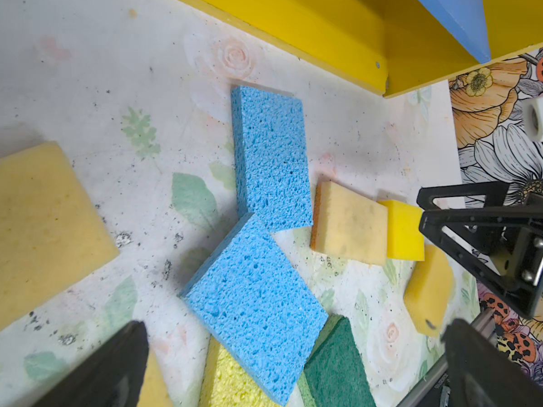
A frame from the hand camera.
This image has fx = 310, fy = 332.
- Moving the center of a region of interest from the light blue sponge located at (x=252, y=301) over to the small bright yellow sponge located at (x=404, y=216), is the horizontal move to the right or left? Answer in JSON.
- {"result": "right"}
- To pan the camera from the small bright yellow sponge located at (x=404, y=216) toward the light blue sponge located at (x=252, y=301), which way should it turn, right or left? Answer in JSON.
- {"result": "left"}
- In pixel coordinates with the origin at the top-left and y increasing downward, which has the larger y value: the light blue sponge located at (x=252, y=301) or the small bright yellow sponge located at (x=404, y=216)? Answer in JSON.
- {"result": "the light blue sponge"}
